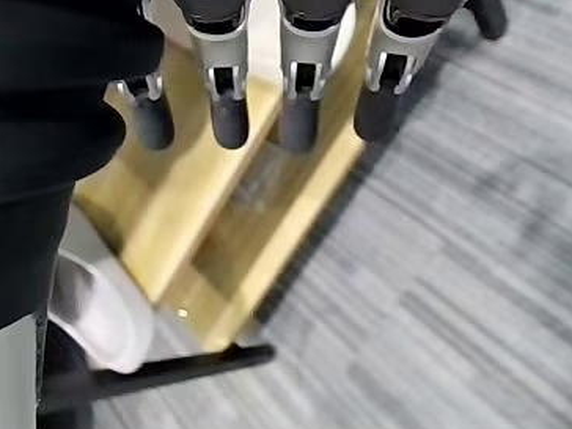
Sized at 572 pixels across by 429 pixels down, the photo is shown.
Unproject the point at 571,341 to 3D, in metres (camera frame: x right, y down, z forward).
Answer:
(0.320, 0.143, 0.565)

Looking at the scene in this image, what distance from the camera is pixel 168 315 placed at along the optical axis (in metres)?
1.00

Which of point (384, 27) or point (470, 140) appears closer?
point (384, 27)

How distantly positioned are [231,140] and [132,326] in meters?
0.45

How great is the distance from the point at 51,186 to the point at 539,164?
0.64m

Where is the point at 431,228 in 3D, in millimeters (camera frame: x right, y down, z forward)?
(194, 19, 668)

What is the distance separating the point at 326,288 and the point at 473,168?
0.901 ft

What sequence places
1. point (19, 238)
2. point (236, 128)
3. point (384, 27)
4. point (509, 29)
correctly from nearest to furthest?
1. point (19, 238)
2. point (384, 27)
3. point (236, 128)
4. point (509, 29)

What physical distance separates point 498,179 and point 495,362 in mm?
224

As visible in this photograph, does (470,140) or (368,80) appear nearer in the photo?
(368,80)

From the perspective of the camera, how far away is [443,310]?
64.6cm

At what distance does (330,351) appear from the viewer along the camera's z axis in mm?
751

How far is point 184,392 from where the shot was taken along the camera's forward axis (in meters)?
0.96

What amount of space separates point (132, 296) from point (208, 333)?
0.754 feet

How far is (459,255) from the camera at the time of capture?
639 mm

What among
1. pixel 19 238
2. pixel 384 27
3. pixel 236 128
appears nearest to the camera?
pixel 19 238

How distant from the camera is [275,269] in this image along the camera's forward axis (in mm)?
731

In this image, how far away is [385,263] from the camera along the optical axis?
70.2 cm

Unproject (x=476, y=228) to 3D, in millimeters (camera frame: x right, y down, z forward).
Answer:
(241, 18, 634)

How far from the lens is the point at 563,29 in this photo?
23.78 inches

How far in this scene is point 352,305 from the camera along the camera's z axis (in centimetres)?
73.0

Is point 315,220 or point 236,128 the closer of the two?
point 236,128

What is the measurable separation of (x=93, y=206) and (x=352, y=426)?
491mm
